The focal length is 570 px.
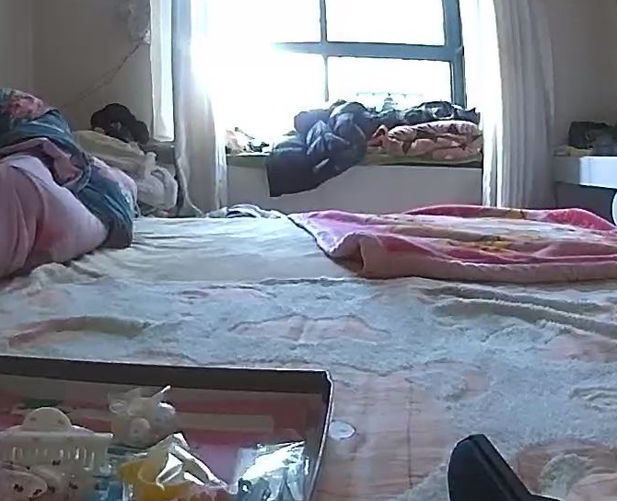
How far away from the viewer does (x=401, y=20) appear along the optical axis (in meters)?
3.503

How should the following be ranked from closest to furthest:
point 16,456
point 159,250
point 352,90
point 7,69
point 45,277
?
1. point 16,456
2. point 45,277
3. point 159,250
4. point 7,69
5. point 352,90

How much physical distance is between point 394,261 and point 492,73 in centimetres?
236.6

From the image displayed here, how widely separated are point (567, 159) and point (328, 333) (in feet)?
8.723

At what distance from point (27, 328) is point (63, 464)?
16.40 inches

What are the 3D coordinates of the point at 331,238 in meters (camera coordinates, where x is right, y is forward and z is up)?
(0.054, 1.294, 0.026)

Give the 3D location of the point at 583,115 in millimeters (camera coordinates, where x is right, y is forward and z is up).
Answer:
(1601, 2921, 777)

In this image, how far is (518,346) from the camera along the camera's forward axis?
57.5 centimetres

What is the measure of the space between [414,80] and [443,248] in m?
2.831

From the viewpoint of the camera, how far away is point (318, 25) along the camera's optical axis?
11.373ft

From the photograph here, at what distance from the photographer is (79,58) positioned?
2.855 metres

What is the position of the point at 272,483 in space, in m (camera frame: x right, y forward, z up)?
(-0.016, 0.265, -0.116)

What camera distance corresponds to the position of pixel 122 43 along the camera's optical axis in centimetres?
283.9

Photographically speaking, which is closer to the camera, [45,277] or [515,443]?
[515,443]

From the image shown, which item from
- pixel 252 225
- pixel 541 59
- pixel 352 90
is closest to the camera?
pixel 252 225

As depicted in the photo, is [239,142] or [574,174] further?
[239,142]

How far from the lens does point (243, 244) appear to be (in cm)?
127.7

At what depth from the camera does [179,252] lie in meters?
1.197

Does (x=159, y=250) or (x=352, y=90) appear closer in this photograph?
(x=159, y=250)

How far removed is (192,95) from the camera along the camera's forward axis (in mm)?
2738

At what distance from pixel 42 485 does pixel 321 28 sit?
3582 mm

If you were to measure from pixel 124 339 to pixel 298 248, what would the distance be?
0.640 meters

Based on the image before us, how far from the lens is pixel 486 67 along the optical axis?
2.922 meters
